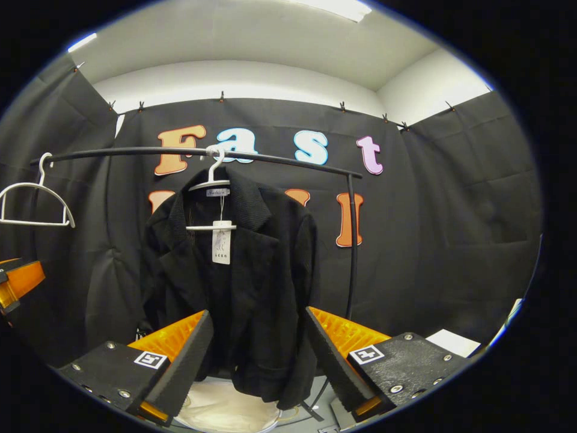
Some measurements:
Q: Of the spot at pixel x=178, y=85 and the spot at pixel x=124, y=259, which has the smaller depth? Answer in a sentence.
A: Of the spot at pixel x=178, y=85 and the spot at pixel x=124, y=259, the camera is closer to the spot at pixel x=124, y=259.
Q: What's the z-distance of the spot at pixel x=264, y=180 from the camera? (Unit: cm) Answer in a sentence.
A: The estimated depth of the spot at pixel x=264, y=180 from the camera is 91.9 centimetres.
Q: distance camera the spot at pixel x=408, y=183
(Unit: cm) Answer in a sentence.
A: The camera sees the spot at pixel x=408, y=183 at a depth of 111.7 centimetres.
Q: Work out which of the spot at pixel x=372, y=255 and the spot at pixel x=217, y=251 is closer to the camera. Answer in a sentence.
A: Looking at the spot at pixel x=372, y=255 and the spot at pixel x=217, y=251, what sits nearer the lens is the spot at pixel x=217, y=251.
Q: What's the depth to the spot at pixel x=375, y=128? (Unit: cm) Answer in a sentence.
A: The distance between the lens and the spot at pixel x=375, y=128 is 112.2 centimetres.
